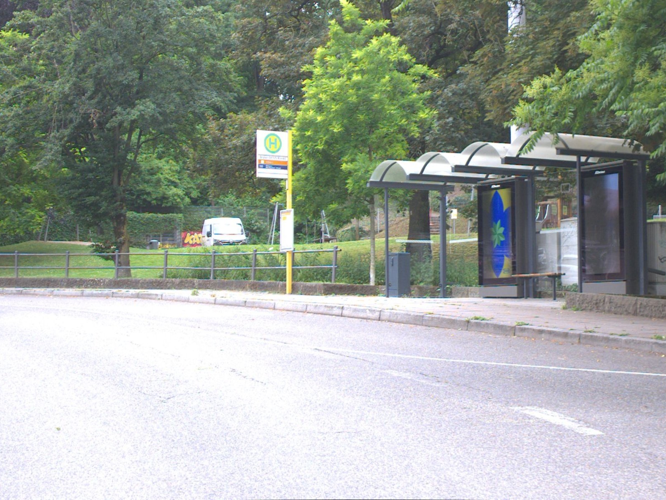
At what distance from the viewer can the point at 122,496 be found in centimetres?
826

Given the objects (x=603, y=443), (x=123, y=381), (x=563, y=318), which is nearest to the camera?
(x=603, y=443)

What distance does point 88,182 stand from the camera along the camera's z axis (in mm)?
39161

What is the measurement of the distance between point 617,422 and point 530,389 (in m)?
2.11

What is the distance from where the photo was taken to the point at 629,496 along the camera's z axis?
8.09m

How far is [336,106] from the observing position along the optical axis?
35901mm

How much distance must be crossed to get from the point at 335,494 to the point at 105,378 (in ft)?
20.5

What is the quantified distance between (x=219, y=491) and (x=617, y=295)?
1445 centimetres

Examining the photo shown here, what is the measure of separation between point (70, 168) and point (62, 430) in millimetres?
29369

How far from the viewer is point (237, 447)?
10.1 m

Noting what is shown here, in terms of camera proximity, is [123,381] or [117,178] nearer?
[123,381]

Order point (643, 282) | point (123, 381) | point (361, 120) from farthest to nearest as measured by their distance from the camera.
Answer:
point (361, 120) > point (643, 282) > point (123, 381)

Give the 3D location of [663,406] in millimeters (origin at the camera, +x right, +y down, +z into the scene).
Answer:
(2782, 1311, 11976)

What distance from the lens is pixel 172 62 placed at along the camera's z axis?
38.8 metres

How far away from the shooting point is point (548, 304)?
23.7m

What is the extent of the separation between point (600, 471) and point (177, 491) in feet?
8.67

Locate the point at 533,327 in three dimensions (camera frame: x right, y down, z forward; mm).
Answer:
(2680, 1024, 18998)

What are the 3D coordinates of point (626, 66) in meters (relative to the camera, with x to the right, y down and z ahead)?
(3.50, -2.18, 16.96)

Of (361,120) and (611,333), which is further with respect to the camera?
(361,120)

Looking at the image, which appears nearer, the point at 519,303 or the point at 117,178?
the point at 519,303

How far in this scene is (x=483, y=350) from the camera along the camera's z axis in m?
17.3

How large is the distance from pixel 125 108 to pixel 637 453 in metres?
30.2

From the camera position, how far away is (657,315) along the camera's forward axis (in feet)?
68.3
